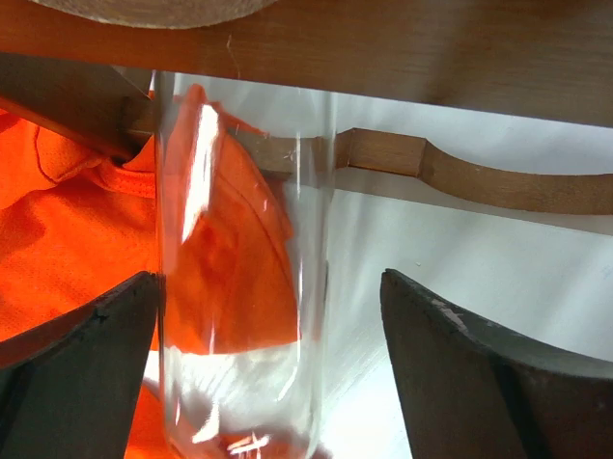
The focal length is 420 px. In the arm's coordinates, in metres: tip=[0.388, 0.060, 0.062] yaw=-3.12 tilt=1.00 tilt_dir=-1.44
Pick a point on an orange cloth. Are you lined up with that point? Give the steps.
Orange cloth: at (6, 222)
Spot straight below the gripper: (274, 280)
Error right in the image ≈ -0.120 m
Error up in the image ≈ 0.026 m
Image right, in the arm's axes = (cos(yaw), sin(yaw)) = (cos(-3.12), sin(-3.12)) = (-1.000, -0.022)
Image up, in the arm's axes = (-sin(yaw), cos(yaw)) = (0.022, -1.000)
Move = error right × image right + error up × image up = -0.120 × (-1.000, -0.022) + 0.026 × (0.022, -1.000) = (0.121, -0.023) m
New position = tip + move = (0.388, 0.060) + (0.121, -0.023) = (0.509, 0.037) m
Distance to move = √(0.121² + (-0.023)²) = 0.123 m
Lined up (within 0.02 m)? 0.123 ≥ 0.02, so no
